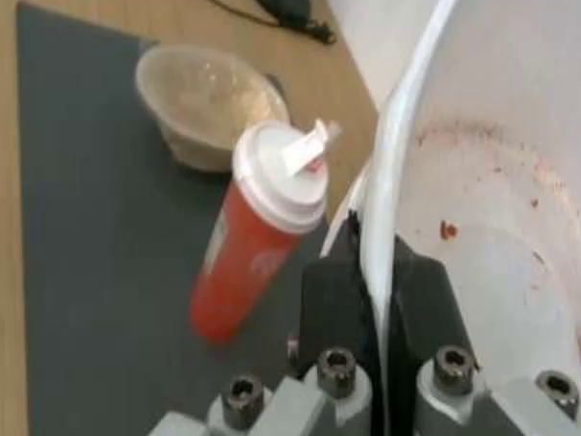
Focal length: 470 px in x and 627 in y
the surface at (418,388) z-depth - 0.083 m
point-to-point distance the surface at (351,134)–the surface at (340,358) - 0.792 m
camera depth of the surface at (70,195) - 0.522 m
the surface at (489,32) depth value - 0.164 m
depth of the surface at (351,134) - 0.864 m
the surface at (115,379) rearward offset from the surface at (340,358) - 0.356 m
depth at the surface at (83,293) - 0.475 m
